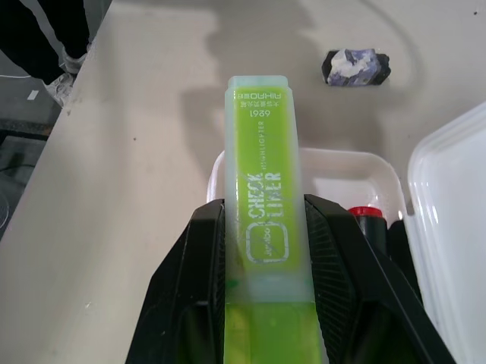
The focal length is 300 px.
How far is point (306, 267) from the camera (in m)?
0.085
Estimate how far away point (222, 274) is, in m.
0.076
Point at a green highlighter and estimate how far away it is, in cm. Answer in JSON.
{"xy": [270, 321], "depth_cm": 8.1}
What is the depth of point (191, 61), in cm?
20.3
